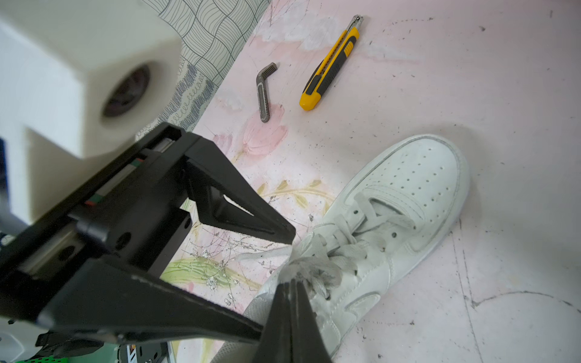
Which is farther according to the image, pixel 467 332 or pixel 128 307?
pixel 467 332

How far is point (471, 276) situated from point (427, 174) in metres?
0.09

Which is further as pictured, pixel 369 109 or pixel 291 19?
pixel 291 19

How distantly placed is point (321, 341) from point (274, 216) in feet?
0.23

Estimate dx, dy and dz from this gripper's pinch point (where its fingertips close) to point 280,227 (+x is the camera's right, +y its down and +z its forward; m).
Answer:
(-0.005, -0.022, 0.031)

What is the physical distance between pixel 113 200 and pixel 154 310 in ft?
0.16

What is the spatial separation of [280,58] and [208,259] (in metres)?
0.39

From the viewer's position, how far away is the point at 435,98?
23.2cm

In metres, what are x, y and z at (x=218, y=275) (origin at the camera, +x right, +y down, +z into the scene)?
(-0.116, 0.152, 0.339)

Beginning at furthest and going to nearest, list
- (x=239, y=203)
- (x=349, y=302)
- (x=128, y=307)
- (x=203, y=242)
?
(x=203, y=242) → (x=349, y=302) → (x=239, y=203) → (x=128, y=307)

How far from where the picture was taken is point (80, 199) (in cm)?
8.9

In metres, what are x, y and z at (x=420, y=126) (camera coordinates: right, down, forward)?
(0.152, -0.054, 0.232)

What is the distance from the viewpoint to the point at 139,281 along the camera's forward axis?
8.0 cm

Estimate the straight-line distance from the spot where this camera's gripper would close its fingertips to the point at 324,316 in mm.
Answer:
62

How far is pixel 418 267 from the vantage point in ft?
0.64

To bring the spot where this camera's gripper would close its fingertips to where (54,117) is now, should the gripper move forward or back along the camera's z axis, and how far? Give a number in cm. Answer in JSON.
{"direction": "back", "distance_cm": 4.5}

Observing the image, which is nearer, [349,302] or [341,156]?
[349,302]

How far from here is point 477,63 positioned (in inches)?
8.61

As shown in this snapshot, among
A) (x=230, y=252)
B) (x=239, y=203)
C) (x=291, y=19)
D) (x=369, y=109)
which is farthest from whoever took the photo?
(x=291, y=19)

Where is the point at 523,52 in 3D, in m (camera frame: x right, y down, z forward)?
(0.233, -0.115, 0.199)

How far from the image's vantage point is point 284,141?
13.60 inches

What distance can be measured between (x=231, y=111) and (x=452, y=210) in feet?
1.43

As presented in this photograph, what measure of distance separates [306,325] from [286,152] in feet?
0.93

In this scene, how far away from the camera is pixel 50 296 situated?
0.08 meters

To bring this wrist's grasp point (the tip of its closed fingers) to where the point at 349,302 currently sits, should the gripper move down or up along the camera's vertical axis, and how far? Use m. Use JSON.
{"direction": "down", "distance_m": 0.033}

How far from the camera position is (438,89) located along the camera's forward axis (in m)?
0.23

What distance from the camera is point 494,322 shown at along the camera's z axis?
0.16 metres
